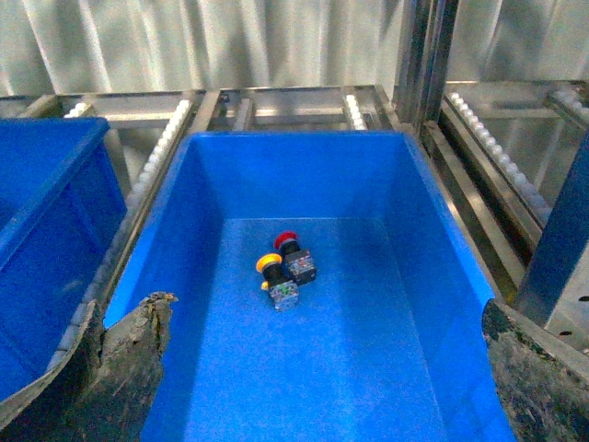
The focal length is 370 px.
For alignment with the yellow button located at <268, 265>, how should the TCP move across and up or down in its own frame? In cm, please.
4.9 centimetres to the left / 25.4 centimetres down.
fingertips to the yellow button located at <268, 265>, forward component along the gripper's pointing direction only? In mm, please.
About 365 millimetres.
